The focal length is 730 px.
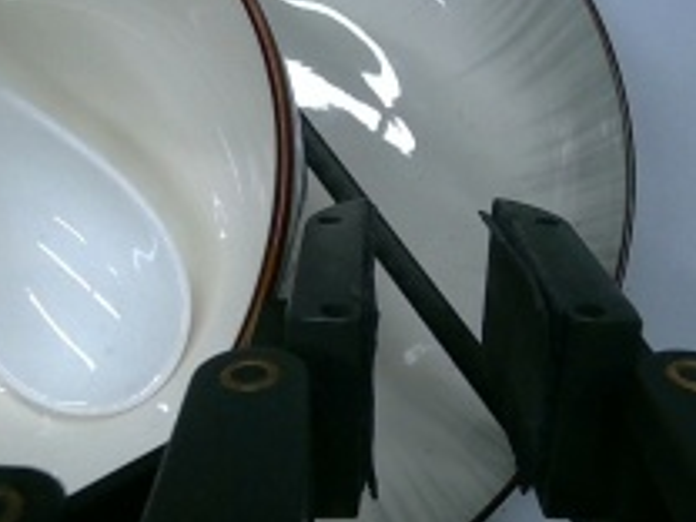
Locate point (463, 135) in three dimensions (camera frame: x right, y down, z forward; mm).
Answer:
(26, -28, 159)

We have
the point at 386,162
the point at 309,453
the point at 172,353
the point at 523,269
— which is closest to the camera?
the point at 309,453

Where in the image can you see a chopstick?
(396, 262)

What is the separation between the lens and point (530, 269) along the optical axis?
0.085 metres

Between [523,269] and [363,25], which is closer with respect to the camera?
[523,269]

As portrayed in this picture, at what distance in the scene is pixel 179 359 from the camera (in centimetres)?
13.9

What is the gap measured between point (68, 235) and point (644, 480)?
10.6 cm

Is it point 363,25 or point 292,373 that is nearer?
point 292,373

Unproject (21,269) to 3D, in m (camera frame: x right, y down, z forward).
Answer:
(-0.060, 0.001, 0.136)

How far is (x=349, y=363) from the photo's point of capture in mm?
75

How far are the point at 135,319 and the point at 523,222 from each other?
0.077 metres

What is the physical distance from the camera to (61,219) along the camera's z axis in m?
0.134

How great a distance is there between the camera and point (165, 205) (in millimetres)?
138

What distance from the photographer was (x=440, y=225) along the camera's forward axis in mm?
159

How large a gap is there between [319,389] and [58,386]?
3.25 inches

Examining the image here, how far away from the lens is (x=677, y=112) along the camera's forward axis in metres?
0.165

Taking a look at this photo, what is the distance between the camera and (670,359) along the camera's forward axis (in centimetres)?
7.3

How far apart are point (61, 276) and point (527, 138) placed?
96mm
